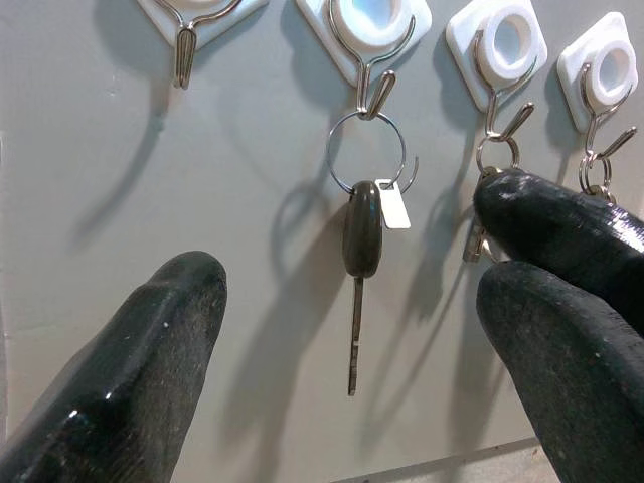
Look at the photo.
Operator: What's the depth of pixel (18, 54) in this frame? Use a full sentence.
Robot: Looking through the camera, pixel (18, 54) is about 112 mm away.
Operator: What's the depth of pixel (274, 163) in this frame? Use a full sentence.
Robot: Looking through the camera, pixel (274, 163) is about 142 mm away.
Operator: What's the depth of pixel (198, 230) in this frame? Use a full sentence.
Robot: Looking through the camera, pixel (198, 230) is about 138 mm away.
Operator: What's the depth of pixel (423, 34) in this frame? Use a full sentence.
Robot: Looking through the camera, pixel (423, 34) is about 150 mm away.
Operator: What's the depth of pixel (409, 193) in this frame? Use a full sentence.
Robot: Looking through the camera, pixel (409, 193) is about 164 mm away.
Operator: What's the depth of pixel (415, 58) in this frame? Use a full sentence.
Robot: Looking through the camera, pixel (415, 58) is about 153 mm away.
